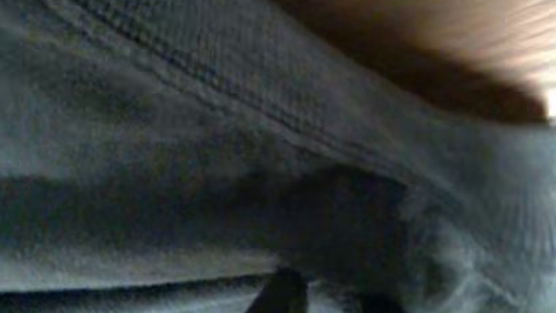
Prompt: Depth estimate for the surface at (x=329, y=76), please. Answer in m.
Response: Around 0.074 m.

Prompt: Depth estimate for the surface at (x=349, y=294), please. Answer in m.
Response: Around 0.088 m.

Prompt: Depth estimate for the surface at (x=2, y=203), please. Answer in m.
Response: Around 0.101 m.

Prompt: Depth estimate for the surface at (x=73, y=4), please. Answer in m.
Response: Around 0.076 m.

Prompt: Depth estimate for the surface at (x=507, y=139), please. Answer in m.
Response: Around 0.070 m.

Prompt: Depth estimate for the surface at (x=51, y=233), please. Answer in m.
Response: Around 0.102 m.

